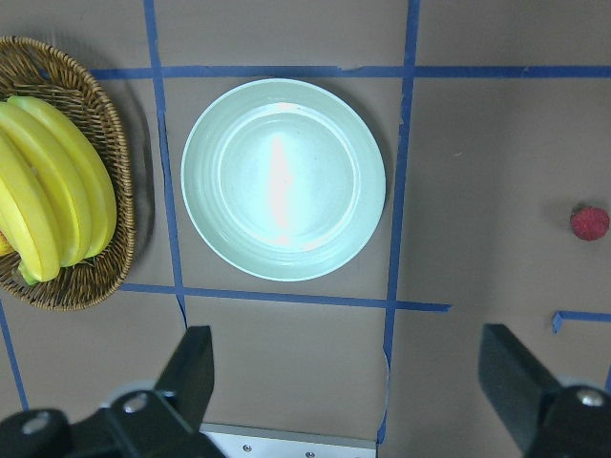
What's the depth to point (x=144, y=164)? Looks like 461 mm.
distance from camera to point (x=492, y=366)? 135 mm, roughly.
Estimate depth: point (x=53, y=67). It's roughly 420 mm from the lens.
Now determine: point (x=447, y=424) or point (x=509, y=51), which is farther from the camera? Point (x=447, y=424), by depth.
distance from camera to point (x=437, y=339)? Around 485 mm.
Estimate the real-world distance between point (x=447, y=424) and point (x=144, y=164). 447 mm or so.
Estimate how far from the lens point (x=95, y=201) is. 430 mm, roughly.
